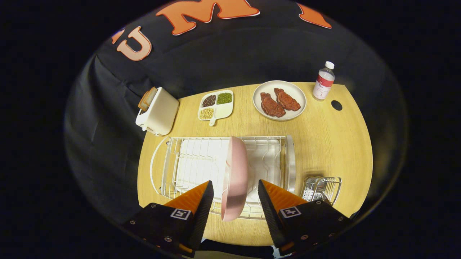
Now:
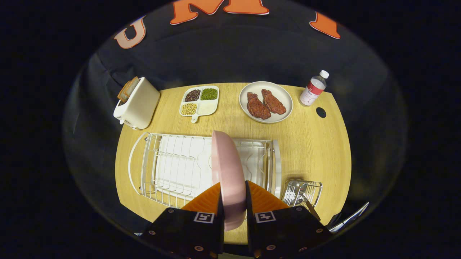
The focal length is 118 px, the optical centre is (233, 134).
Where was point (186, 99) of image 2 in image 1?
[203, 105]
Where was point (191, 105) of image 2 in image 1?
[208, 110]
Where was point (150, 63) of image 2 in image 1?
[163, 74]
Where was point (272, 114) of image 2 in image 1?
[286, 111]
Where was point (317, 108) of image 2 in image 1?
[332, 102]
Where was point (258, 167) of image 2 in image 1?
[275, 164]
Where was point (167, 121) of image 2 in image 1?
[187, 126]
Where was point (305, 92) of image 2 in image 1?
[316, 86]
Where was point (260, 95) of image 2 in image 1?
[273, 94]
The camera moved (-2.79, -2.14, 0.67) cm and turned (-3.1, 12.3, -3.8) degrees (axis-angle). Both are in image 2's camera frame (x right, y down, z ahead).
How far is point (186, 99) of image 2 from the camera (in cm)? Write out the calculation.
Match in image 1: (203, 105)
Lens distortion: too large to triangulate
Estimated depth ≈ 43.1 cm
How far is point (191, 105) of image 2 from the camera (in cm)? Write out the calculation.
Match in image 1: (208, 110)
Lens distortion: too large to triangulate
Estimated depth ≈ 41.6 cm
